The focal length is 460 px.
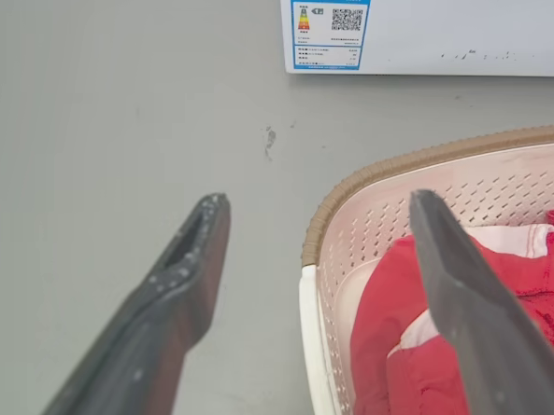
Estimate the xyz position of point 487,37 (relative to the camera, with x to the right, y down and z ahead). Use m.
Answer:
(0.200, -0.163, 0.408)

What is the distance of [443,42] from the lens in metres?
0.419

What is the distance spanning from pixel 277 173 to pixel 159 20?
26.8 cm

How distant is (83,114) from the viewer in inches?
20.88

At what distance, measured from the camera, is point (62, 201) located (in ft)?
1.605

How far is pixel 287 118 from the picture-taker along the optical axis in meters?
0.500

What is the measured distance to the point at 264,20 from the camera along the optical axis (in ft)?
1.838

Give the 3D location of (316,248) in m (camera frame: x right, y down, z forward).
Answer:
(0.023, 0.024, 0.268)

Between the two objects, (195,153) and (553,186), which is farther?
(195,153)

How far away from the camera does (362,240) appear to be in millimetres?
364

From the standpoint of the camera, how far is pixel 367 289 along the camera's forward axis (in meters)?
0.391

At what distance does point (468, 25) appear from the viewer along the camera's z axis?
1.299 ft

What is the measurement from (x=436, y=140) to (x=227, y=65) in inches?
10.07

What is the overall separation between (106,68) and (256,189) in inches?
9.65

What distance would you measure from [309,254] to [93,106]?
37.6 cm

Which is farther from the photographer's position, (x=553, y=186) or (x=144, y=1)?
(x=144, y=1)

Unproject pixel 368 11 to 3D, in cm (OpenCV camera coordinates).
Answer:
(8.0, -17.5, 39.1)

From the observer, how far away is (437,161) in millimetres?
301

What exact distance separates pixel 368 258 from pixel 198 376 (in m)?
0.175

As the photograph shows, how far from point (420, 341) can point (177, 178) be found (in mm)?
289

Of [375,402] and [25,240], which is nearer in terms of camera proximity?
[375,402]
